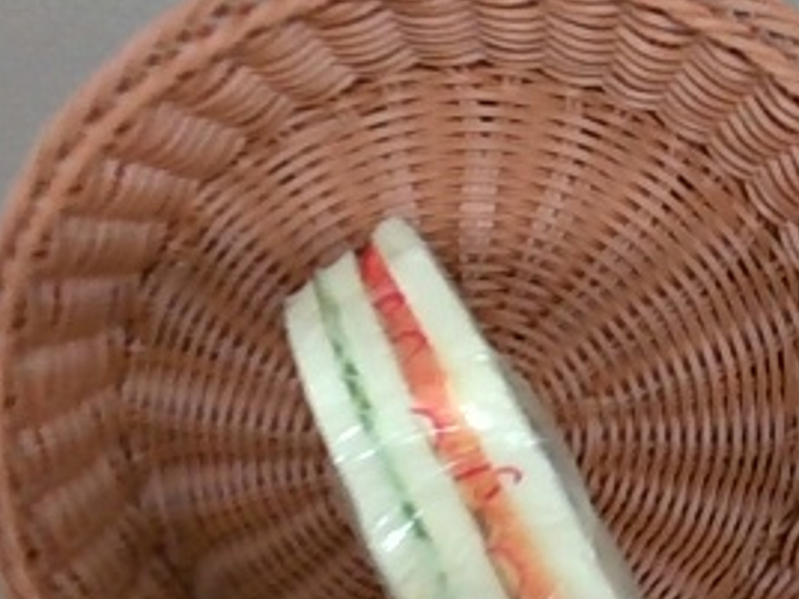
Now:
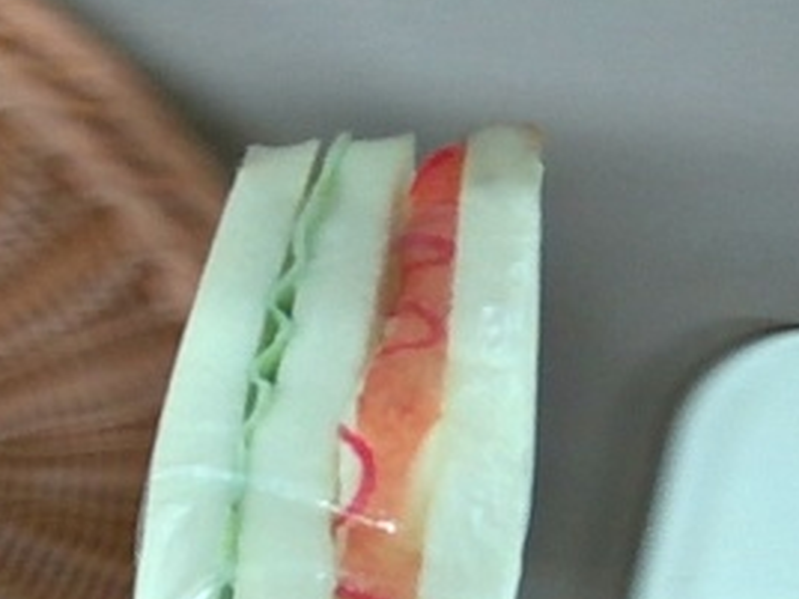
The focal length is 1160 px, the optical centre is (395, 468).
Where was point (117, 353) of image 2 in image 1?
[742, 308]
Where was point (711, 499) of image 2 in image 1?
out of view
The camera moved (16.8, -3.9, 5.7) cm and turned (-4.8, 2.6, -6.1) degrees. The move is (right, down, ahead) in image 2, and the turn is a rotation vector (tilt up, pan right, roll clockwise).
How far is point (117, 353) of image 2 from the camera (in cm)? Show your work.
Match in image 1: (742, 308)
Lens distortion: small
With the camera's turn undone = (742, 308) rotated by (4.8, -2.6, 6.1) degrees = (710, 246)
Disparity in x = 710 − 117 = 593 px
Pixels from centre = 710 − 395 = 315 px
Depth = (focal length × move right − pixels from centre × move ahead) / disparity = (1160 × 16.8 − 315 × 5.7) / 593 = (19488 − 1795.5) / 593 = 17692.5 / 593 = 29.8 cm
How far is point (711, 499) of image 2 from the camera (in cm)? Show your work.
Match in image 1: out of view, so can't triangulate
Estimated depth ≈ 32.1 cm
